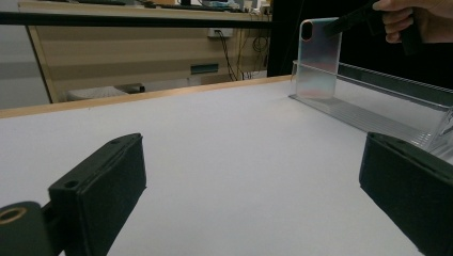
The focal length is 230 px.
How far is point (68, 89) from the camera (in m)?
1.241
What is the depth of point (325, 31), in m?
0.420
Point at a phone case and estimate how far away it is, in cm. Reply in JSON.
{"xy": [318, 58], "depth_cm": 43.8}
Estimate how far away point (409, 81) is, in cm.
37.2
